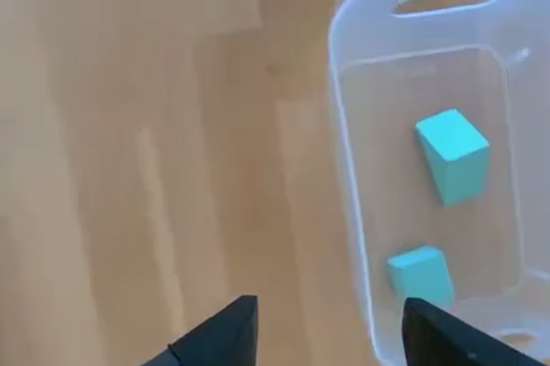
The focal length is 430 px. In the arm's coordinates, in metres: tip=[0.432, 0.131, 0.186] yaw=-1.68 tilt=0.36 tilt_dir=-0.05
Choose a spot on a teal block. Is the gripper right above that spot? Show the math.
Teal block: at (455, 144)
Where the gripper would land: (315, 273)
Offset right in the picture ≈ 0.087 m
Offset up in the picture ≈ 0.081 m
Picture right, in the arm's axes = (cos(yaw), sin(yaw)) = (cos(-1.68), sin(-1.68)) = (-0.109, -0.994)
Picture up, in the arm's axes = (-sin(yaw), cos(yaw)) = (0.994, -0.109)
Move = offset right * picture right + offset up * picture up = 0.087 * (-0.109, -0.994) + 0.081 * (0.994, -0.109) = (0.071, -0.095) m
New position = tip + move = (0.432, 0.131) + (0.071, -0.095) = (0.503, 0.036) m
Distance to move = sqrt(0.071^2 + (-0.095)^2) = 0.119 m
Lined up (within 0.02 m)? 0.119 >= 0.02, so no
